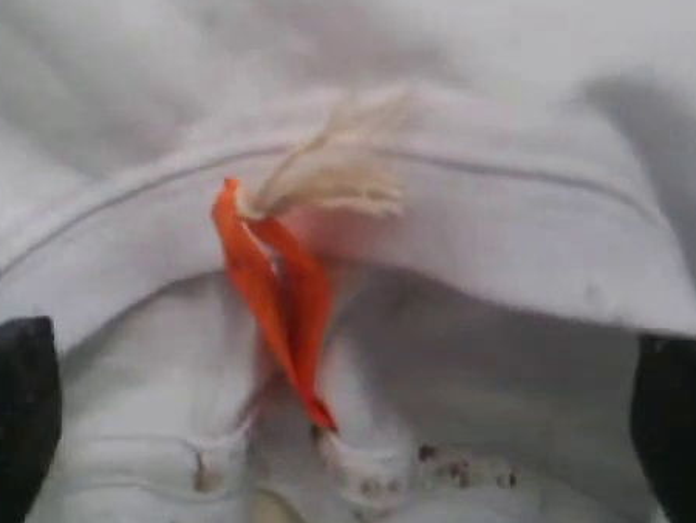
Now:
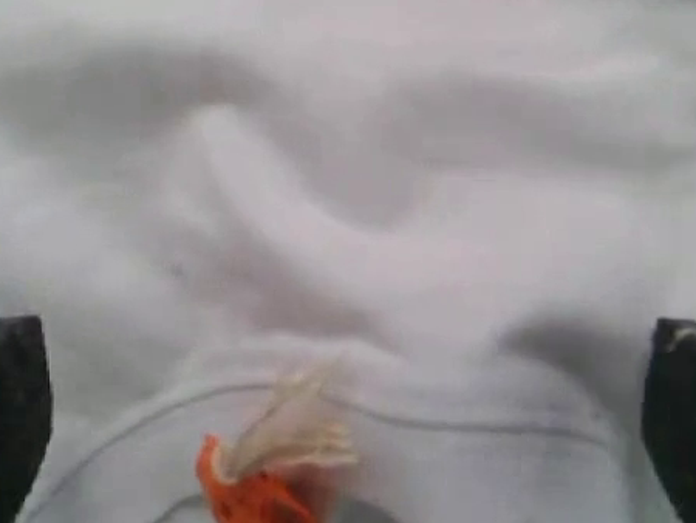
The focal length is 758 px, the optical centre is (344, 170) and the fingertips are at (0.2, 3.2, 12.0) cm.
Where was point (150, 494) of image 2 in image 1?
[139, 270]
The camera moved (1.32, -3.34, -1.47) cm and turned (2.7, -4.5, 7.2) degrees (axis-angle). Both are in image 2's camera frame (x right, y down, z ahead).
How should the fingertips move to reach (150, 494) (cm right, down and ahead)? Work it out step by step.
Same point in image 1: (139, 270)
Lens distortion: small
Without the rotation = (139, 270) rotated by (-2.7, 4.5, -7.2) degrees = (216, 326)
Shift in y = 326 - 494 = -168 px
Pixels from centre = 326 - 170 = 156 px
Depth = (focal length * move down - pixels from centre * move ahead) / shift = (758 * (-3.34) - 156 * (-1.47)) / (-168) = (-2531.72 - (-229.32)) / (-168) = -2302.4 / (-168) = 13.7 cm
Right of the camera = (x - centre x) * depth / focal length = (150 - 344) * 13.7 / 758 = -3.5 cm
Down from the camera = (y - centre y) * depth / focal length = (494 - 170) * 13.7 / 758 = 5.9 cm
Offset = (right, down, depth) - fingertips = (-3.5, 5.9, 13.7) - (0.2, 3.2, 12.0) = (-3.7, 2.7, 1.7) cm
Between the fingers? no
